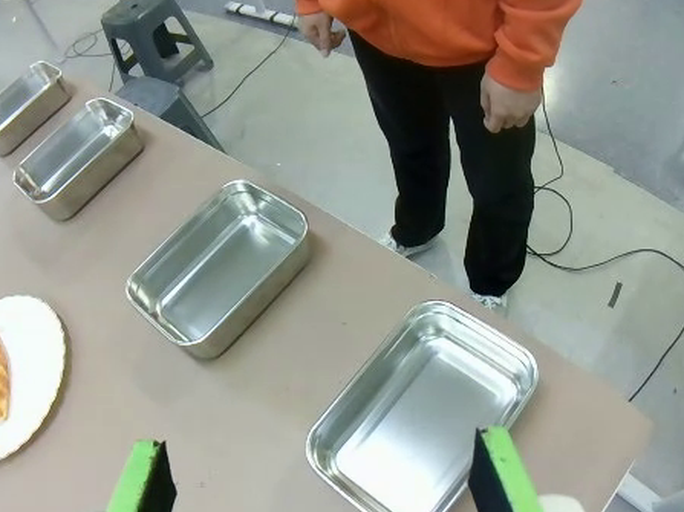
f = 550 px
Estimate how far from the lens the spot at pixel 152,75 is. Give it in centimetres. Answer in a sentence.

I'd estimate 220 cm.

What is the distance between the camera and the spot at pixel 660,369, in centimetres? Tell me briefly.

Looks like 131 cm.

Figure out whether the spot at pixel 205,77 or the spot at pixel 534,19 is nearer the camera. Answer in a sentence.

That's the spot at pixel 534,19.

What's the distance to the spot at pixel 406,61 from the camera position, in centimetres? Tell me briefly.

Roughly 98 cm.

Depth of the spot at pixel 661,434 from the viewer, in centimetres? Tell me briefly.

Approximately 121 cm.

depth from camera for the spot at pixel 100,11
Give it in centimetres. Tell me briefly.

303 cm.

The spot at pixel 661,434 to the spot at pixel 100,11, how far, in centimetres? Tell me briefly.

Approximately 358 cm.

